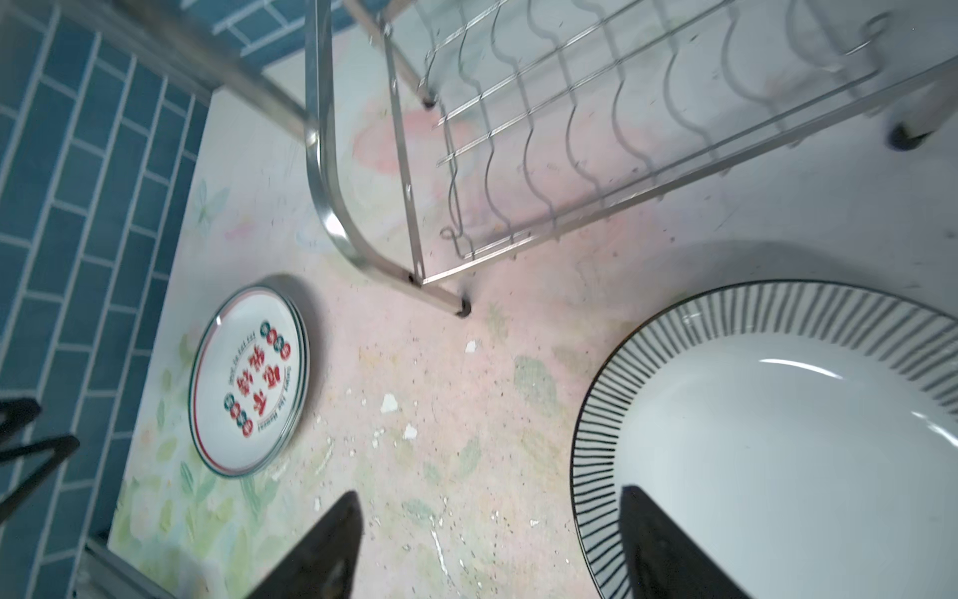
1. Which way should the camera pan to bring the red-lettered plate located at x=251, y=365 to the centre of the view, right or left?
left
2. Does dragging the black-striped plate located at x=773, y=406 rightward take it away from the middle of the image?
yes
